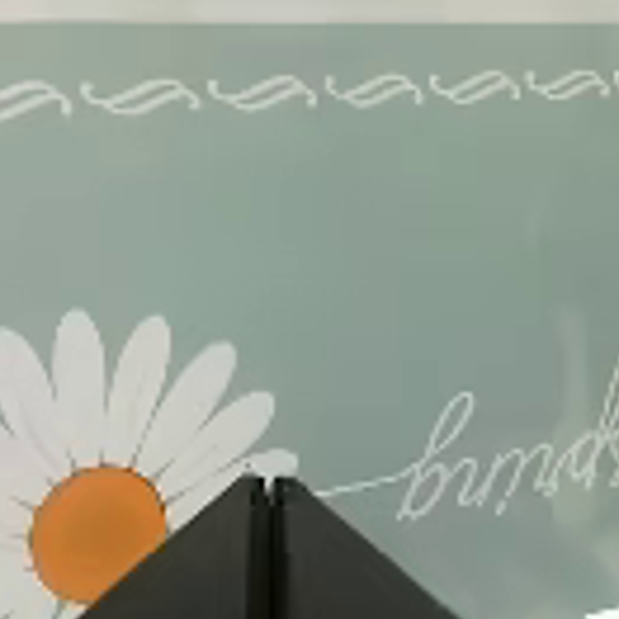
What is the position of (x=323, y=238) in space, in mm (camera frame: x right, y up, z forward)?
(4, 20, 321)

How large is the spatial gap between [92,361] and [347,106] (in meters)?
0.10

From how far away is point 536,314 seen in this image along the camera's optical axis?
358mm

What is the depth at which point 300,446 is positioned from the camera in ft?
1.06

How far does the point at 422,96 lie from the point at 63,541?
0.525ft

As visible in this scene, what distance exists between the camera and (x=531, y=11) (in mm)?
345

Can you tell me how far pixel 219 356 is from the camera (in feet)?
1.01

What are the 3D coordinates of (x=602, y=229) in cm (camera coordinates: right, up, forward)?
(9.4, 2.6, 36.6)

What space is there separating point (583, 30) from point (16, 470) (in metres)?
0.21

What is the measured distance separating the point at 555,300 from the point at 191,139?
0.430 ft

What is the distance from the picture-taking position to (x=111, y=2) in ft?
0.94

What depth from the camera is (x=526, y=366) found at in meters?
0.36

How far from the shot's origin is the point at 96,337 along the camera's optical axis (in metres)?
0.29

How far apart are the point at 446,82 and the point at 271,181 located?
63mm

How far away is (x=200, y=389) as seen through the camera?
308 millimetres

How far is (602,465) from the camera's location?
1.237 feet

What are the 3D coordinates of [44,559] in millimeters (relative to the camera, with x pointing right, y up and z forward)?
(-69, -65, 293)

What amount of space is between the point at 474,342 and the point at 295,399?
0.06 m
